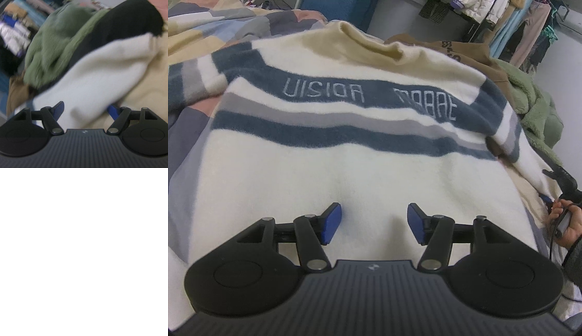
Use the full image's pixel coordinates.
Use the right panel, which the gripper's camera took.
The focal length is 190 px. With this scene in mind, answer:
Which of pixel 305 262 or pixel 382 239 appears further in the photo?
pixel 382 239

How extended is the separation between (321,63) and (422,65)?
0.740 feet

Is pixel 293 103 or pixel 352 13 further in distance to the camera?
pixel 352 13

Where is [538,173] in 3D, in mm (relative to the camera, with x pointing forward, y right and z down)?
(434, 496, 34)

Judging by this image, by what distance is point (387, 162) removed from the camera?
0.230m

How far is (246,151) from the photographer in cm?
15.9

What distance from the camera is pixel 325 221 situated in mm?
109

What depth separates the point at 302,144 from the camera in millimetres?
202

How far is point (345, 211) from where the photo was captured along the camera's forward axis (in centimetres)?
17.0

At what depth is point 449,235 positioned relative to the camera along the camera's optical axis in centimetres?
8.1

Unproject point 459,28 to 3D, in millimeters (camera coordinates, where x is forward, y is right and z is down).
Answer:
(1729, 1006, -1585)

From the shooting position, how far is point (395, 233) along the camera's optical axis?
0.174 m

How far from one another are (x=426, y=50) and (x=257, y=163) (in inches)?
16.30

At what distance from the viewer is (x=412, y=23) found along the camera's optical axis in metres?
1.859

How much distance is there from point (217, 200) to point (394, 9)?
2.521m

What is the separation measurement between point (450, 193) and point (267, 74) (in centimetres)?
33.4

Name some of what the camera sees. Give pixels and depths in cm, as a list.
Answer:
- striped sweater [349, 145]: 21.8 cm

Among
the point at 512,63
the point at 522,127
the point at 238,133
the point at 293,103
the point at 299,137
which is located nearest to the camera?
the point at 238,133
